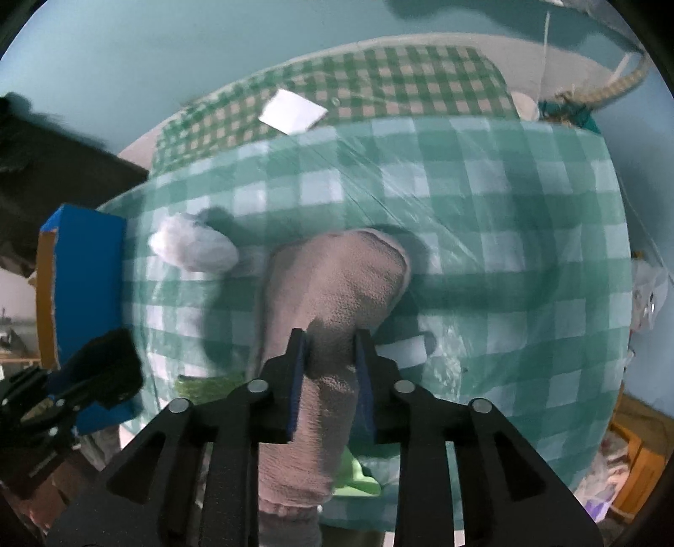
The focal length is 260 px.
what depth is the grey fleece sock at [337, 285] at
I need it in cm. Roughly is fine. About 14 centimetres.
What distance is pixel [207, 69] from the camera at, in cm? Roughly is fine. About 55 centimetres.
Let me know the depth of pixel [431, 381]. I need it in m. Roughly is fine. I'd say 0.17 metres.
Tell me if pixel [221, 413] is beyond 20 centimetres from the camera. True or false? False
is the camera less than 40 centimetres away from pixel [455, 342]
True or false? True
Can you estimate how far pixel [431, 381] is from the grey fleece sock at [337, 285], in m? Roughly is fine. approx 0.11 metres
